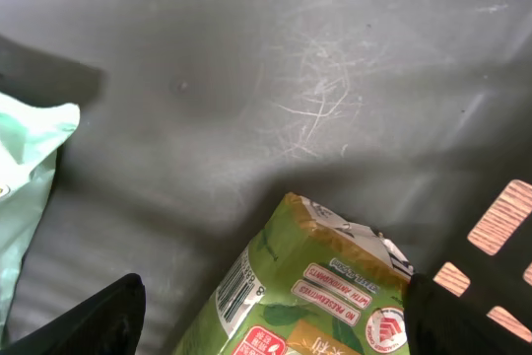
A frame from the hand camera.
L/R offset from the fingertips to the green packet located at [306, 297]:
Right 1.1 centimeters.
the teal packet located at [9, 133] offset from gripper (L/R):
Left 8.0 centimeters.
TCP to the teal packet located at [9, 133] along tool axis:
2.3 centimeters.
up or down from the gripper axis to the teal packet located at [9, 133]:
Up.
